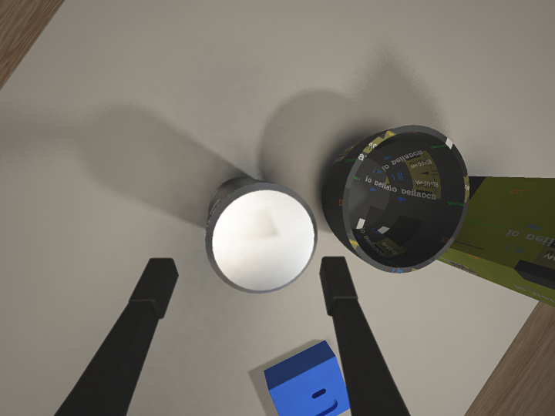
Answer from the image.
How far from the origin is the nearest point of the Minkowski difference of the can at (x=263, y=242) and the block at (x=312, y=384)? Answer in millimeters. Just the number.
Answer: 153
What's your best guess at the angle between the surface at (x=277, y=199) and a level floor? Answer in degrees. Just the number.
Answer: 0
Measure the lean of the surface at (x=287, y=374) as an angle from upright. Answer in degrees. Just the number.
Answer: 0
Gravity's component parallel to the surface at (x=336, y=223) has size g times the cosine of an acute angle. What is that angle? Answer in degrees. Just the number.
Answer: 3
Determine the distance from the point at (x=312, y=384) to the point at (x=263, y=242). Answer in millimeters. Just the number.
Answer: 226
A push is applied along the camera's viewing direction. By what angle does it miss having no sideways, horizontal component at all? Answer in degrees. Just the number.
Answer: 16
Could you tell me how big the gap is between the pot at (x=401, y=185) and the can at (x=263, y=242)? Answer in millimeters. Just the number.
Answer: 37
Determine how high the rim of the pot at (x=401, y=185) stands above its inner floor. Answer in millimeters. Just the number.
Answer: 78
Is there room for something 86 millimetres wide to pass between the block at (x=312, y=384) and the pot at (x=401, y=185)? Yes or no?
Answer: Yes
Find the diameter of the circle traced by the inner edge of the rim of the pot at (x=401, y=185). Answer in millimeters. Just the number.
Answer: 115
